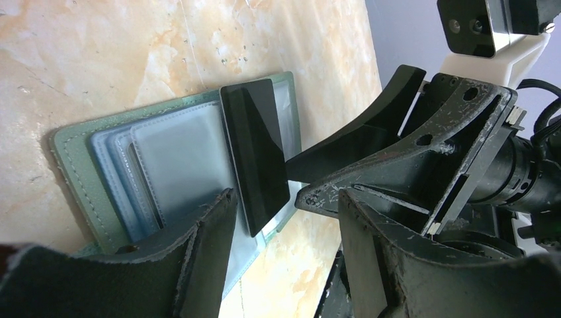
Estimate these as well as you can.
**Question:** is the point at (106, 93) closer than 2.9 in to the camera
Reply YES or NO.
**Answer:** NO.

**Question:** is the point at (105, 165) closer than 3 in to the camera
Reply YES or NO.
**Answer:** NO.

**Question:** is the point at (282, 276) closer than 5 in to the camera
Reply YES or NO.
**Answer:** NO.

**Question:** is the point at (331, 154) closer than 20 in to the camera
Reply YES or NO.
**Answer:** YES.

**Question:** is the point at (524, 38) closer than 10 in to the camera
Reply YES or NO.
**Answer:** YES.

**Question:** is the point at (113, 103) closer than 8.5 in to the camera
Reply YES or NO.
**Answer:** YES.

